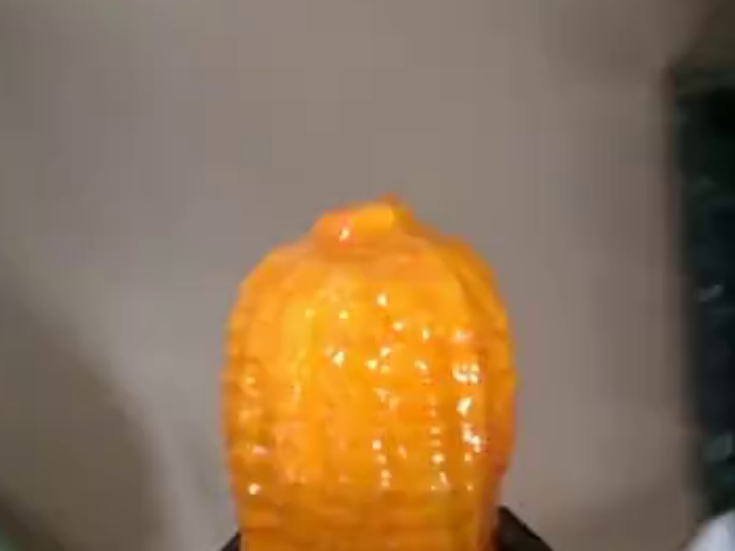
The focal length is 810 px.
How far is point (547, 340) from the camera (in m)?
0.42
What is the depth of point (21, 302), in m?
0.41
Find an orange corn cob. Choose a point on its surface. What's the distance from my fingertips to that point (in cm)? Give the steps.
Where the fingertips would meet: at (398, 522), depth ~ 15.6 cm
Orange corn cob: at (367, 350), depth ~ 10.3 cm
Ahead = object depth - fingertip depth = 10.3 - 15.6 = -5.3 cm
Right of the fingertips ~ -0.1 cm
Down from the fingertips ~ -4.0 cm
Total distance = sqrt(ahead**2 + right**2 + down**2) = sqrt((-5.3)**2 + (-0.1)**2 + (-4.0)**2) = 6.6 cm
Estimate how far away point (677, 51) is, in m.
0.40
